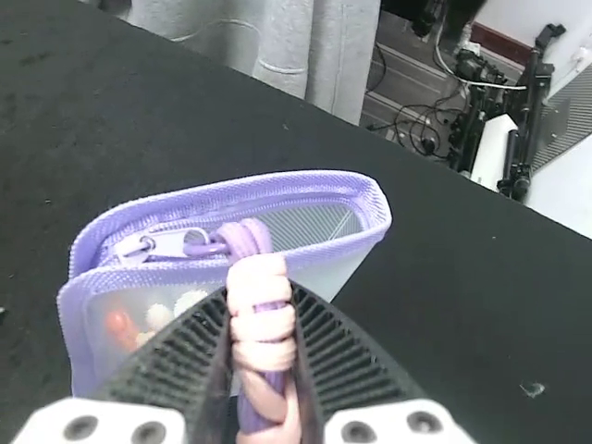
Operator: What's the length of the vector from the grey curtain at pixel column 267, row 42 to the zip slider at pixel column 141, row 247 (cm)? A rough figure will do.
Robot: 50 centimetres
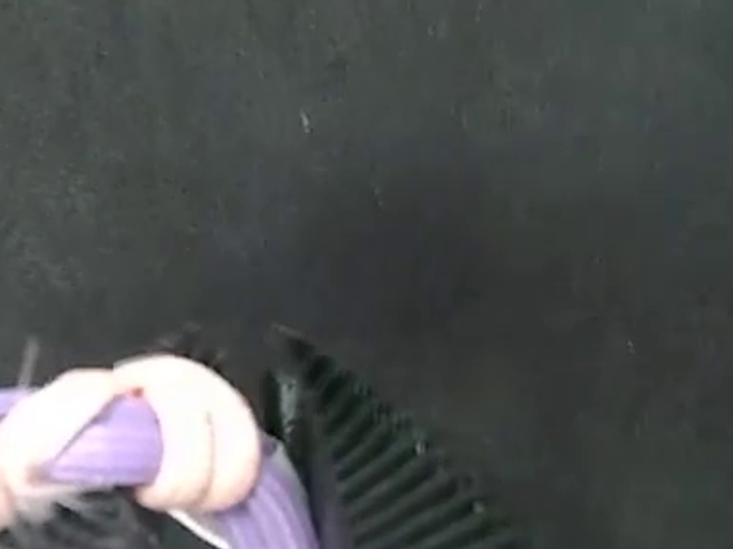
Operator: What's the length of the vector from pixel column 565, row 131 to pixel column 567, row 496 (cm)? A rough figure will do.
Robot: 7 centimetres
